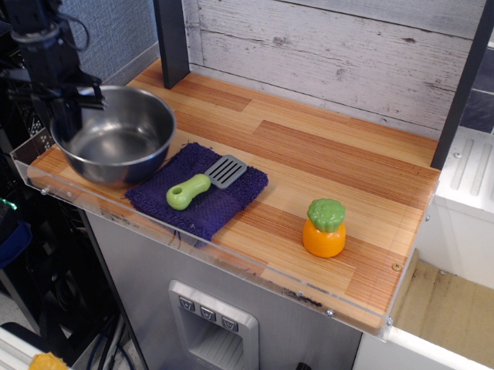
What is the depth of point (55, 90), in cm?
46.2
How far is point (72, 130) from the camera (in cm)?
47.0
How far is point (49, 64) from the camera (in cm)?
42.7
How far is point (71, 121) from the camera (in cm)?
46.2
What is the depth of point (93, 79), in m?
0.44
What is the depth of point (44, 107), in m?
0.46
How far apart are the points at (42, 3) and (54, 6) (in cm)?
1.1
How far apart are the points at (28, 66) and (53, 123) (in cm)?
6.3
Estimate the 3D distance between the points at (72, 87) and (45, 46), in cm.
4.8
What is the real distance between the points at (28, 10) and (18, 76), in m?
0.07
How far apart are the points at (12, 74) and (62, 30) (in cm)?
6.8
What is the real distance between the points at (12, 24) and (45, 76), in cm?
5.1
